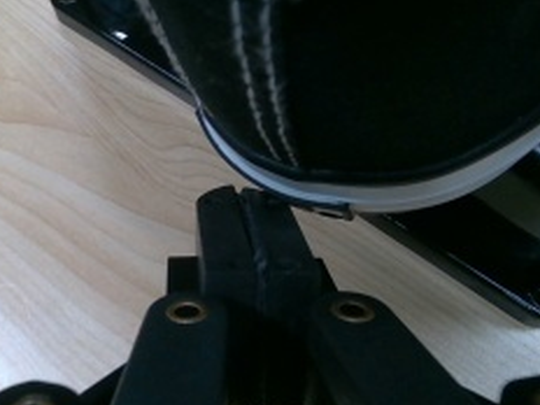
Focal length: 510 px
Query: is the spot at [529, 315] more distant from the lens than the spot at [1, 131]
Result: No
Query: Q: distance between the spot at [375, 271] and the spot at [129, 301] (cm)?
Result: 10.1 cm
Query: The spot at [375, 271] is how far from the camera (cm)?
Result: 21.2 cm
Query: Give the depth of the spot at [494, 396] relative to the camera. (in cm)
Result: 19.8 cm
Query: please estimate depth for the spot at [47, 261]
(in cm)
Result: 20.9 cm
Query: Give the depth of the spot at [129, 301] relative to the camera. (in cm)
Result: 20.5 cm
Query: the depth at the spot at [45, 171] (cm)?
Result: 22.3 cm
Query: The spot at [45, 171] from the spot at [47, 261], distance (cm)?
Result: 4.4 cm
